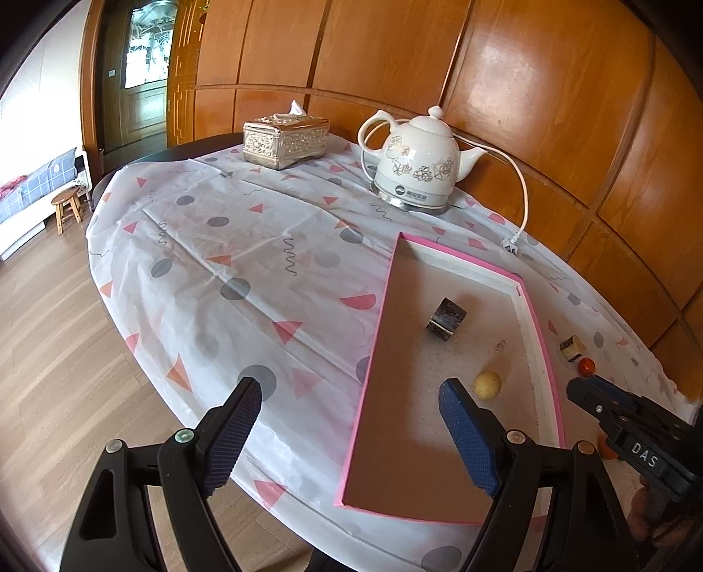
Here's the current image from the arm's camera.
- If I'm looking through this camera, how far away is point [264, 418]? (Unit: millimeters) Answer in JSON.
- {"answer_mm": 172}
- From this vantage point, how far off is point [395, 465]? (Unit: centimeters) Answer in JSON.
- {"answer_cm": 16.2}
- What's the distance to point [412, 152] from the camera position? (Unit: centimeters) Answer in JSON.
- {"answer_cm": 38.2}
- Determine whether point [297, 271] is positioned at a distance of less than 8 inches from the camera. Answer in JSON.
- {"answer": false}
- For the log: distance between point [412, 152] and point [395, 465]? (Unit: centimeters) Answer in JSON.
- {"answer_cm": 42.9}
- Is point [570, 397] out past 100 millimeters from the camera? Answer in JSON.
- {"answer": true}
